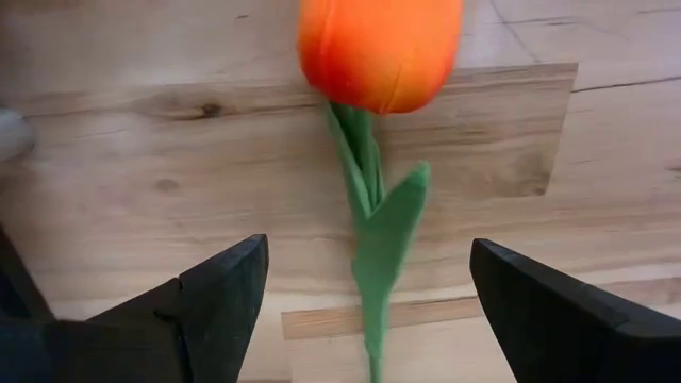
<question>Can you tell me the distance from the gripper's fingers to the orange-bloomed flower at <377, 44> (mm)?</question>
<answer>Approximately 66 millimeters.</answer>
